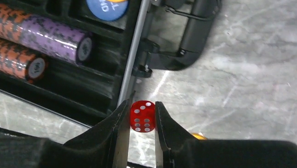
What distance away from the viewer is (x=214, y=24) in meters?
0.205

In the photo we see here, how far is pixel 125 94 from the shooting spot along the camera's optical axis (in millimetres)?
204

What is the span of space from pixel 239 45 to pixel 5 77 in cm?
28.7

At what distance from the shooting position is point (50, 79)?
0.868ft

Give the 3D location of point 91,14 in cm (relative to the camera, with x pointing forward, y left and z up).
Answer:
(22.4, 6.4, 7.9)

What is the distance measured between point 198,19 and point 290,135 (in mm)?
172

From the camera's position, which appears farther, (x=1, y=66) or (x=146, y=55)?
(x=1, y=66)

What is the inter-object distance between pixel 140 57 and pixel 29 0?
15.9 cm

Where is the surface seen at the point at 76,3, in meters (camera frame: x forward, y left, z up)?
(0.223, 0.081, 0.090)

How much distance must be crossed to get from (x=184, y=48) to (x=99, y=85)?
118mm

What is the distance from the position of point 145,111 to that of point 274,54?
16.3 centimetres

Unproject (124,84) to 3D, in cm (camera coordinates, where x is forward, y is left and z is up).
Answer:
(19.8, 2.4, 0.0)

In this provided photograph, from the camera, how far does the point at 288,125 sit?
0.737 ft

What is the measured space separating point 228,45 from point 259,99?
71 millimetres

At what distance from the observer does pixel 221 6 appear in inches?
7.78

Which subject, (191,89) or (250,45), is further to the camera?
(191,89)

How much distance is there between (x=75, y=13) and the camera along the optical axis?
22.4 centimetres

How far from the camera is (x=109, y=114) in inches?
9.01

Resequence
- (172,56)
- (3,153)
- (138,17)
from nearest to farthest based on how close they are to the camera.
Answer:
(3,153)
(138,17)
(172,56)

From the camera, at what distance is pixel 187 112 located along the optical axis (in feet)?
0.822

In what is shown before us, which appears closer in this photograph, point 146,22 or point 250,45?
point 146,22

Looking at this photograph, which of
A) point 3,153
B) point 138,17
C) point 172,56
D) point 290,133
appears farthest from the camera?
point 290,133

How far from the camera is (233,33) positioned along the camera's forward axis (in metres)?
0.204
